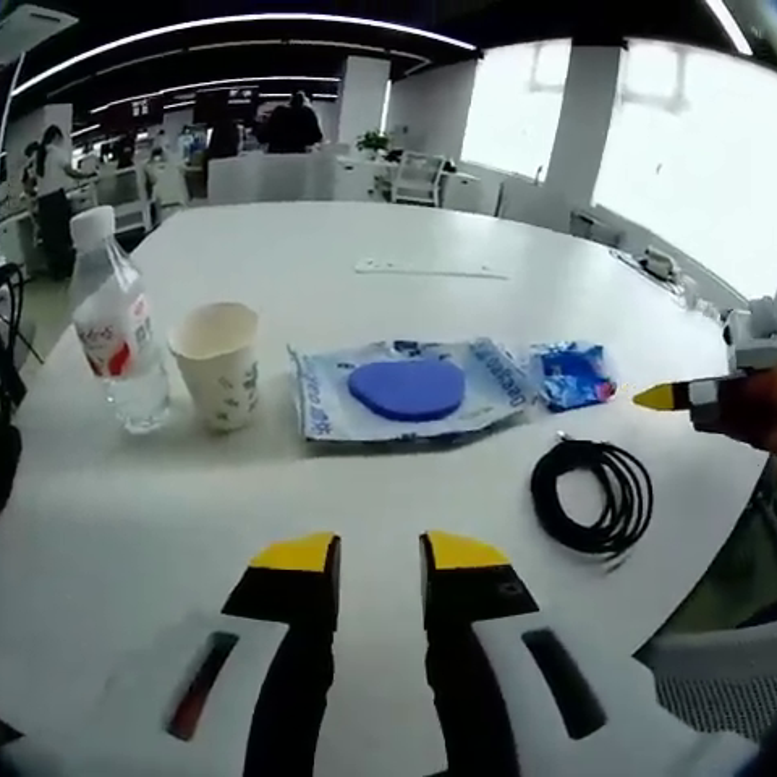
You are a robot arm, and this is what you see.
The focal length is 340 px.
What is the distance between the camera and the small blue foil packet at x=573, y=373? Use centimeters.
36.0 cm.
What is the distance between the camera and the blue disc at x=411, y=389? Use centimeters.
29.5 cm.
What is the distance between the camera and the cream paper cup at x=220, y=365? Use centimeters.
20.1 cm.
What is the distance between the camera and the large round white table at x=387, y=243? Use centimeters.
64.4 cm.
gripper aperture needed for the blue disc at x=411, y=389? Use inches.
4.0 in.
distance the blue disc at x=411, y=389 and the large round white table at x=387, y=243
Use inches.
17.8 in.
